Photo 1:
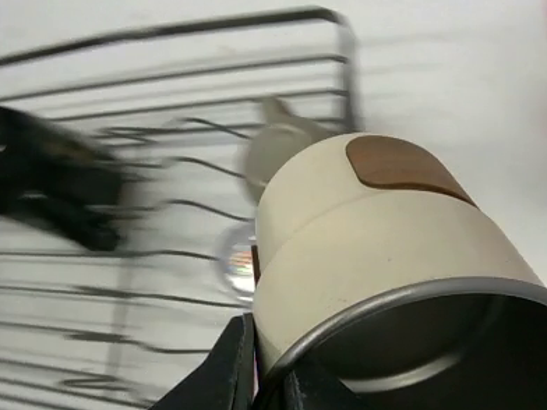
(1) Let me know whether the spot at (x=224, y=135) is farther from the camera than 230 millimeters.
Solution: Yes
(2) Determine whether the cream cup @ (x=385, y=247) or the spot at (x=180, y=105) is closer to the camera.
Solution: cream cup @ (x=385, y=247)
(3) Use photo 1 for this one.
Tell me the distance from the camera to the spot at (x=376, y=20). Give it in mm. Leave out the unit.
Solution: 399
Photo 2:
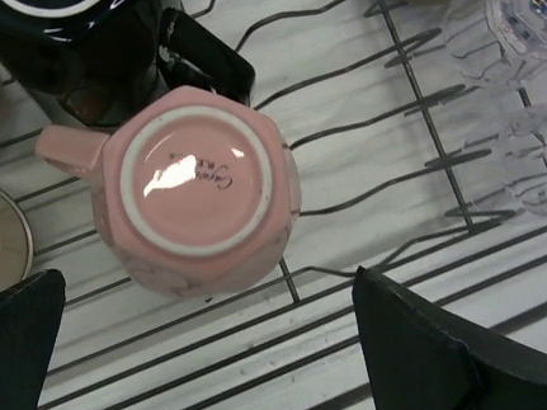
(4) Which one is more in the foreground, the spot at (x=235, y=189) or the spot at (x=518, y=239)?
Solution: spot at (x=235, y=189)
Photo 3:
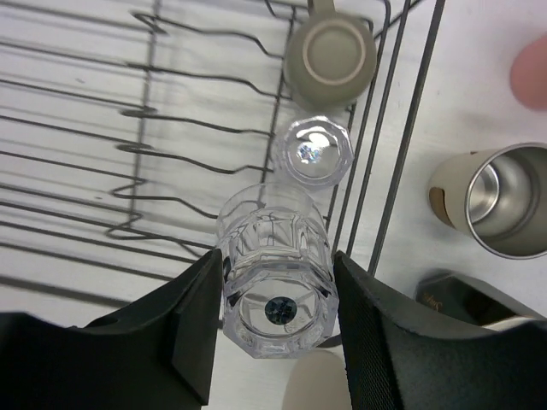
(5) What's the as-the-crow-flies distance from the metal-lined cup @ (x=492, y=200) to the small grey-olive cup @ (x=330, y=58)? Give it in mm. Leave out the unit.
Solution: 196
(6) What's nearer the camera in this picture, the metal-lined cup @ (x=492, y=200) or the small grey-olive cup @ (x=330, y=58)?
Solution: small grey-olive cup
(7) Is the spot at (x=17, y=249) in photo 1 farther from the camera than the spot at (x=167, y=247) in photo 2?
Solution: Yes
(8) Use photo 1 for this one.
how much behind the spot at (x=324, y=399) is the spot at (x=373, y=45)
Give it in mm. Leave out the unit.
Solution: 311
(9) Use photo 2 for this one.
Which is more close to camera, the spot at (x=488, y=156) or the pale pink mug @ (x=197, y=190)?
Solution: pale pink mug @ (x=197, y=190)
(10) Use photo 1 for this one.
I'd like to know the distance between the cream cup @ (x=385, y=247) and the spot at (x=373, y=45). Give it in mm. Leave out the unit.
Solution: 311
